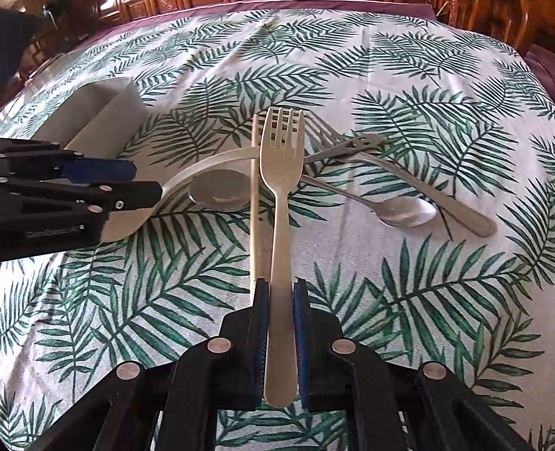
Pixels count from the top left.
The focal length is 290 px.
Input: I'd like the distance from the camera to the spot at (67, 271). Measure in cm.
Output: 20.1 cm
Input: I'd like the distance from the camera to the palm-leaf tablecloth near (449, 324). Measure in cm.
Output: 14.8 cm
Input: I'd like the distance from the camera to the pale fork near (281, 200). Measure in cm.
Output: 15.1 cm
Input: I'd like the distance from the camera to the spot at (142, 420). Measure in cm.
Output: 5.7 cm
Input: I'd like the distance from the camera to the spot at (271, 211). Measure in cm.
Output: 20.9 cm
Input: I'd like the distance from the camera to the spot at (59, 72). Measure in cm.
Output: 57.0 cm
